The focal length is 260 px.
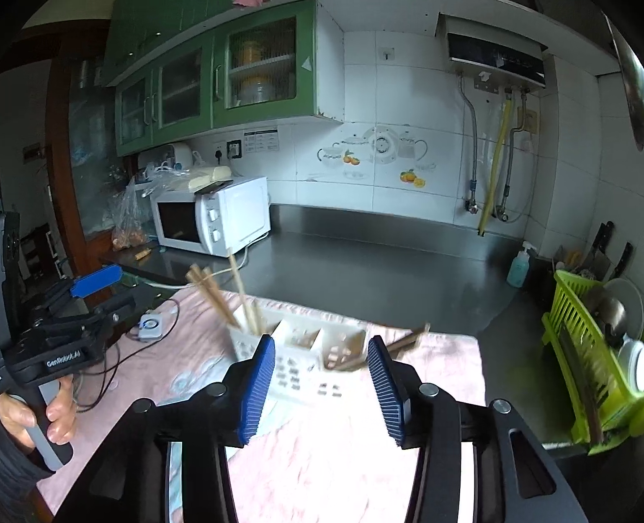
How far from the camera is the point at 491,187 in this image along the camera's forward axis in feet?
2.566

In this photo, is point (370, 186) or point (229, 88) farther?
point (370, 186)

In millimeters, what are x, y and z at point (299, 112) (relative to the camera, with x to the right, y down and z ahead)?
(-61, -417, 634)

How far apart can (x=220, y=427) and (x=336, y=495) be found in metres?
0.312

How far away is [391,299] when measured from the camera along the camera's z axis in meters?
0.672

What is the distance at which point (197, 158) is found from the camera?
40.93 inches

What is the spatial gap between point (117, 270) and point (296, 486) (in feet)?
1.118

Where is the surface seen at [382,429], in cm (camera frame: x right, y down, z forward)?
(9.3, 25.5, 32.7)

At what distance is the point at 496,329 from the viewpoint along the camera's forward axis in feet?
1.777

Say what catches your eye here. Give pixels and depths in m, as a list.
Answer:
- steel desk (361,265): 0.860 m

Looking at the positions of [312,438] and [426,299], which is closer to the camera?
[312,438]

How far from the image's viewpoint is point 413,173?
90.0 centimetres

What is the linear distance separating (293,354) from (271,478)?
0.188 meters

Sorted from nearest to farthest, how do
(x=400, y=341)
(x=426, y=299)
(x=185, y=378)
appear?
(x=400, y=341)
(x=185, y=378)
(x=426, y=299)

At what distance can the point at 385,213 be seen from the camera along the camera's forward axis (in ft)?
3.285

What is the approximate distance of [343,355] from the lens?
0.349 metres

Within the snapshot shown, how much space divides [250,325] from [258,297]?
30.5 cm

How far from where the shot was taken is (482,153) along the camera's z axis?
0.760 metres
